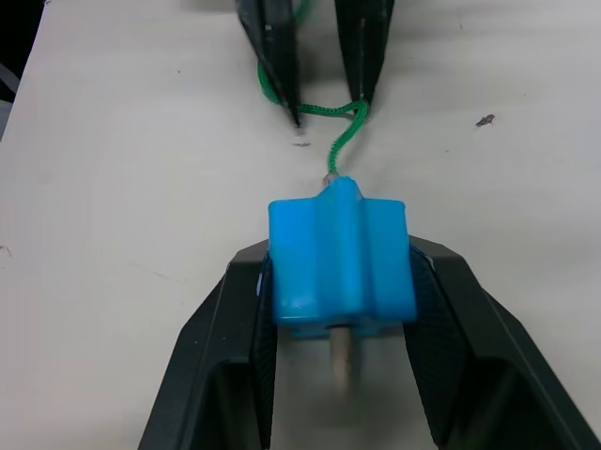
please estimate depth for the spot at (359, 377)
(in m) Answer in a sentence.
The distance between the lens and the spot at (359, 377) is 0.087m.
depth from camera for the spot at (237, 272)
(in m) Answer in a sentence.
The camera is separated from the spot at (237, 272) by 0.073m.
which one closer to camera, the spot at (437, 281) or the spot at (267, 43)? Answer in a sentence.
Of the spot at (267, 43) and the spot at (437, 281), the one nearer the lens is the spot at (437, 281).
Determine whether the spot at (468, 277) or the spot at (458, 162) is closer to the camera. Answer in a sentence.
The nearer to the camera, of the spot at (468, 277) and the spot at (458, 162), is the spot at (468, 277).
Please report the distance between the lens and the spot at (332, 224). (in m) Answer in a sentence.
From the lens, the spot at (332, 224) is about 0.077m away.
